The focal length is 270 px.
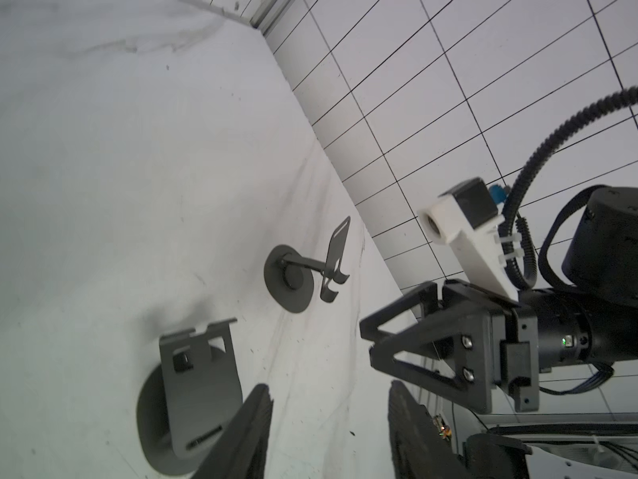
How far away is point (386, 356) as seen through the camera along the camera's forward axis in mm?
191

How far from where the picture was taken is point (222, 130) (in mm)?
357

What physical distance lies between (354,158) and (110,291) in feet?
1.60

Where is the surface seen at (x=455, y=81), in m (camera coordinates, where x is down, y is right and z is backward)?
(-0.251, 0.232, -0.457)

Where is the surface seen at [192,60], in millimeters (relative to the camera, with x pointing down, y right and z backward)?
(-225, -169, -362)

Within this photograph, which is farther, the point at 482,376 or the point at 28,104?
the point at 28,104

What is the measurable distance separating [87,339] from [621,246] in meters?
0.35

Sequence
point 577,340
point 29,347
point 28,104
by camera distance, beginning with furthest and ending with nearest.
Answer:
point 28,104 → point 577,340 → point 29,347

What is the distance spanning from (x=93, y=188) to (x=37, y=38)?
131 millimetres

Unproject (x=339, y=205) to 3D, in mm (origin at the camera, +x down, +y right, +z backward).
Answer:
(-63, 43, -535)

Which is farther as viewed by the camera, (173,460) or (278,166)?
(278,166)

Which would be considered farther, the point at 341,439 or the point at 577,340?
the point at 341,439

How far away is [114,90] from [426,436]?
35.0 cm

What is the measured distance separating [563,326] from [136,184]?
0.36 metres

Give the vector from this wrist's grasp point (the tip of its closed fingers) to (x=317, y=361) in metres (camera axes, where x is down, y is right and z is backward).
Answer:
(0.093, -0.002, -0.243)

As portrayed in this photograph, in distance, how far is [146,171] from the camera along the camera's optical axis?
0.844 ft

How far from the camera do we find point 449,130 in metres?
0.49

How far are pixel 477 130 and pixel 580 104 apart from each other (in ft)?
0.44

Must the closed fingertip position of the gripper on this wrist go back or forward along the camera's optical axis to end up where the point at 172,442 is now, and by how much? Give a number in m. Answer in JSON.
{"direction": "forward", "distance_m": 0.089}

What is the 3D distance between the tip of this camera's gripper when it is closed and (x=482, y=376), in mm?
134

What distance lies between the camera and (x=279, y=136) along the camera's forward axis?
458mm

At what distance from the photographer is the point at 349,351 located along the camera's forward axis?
0.39 metres

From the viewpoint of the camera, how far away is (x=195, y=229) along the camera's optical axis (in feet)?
0.90

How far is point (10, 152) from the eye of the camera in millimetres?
188

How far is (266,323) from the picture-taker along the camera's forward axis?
0.987 feet

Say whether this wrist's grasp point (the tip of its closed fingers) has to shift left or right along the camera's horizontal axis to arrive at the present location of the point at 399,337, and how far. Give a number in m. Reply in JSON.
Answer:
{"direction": "right", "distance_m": 0.057}

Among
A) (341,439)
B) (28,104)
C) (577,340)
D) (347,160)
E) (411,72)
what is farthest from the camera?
(347,160)
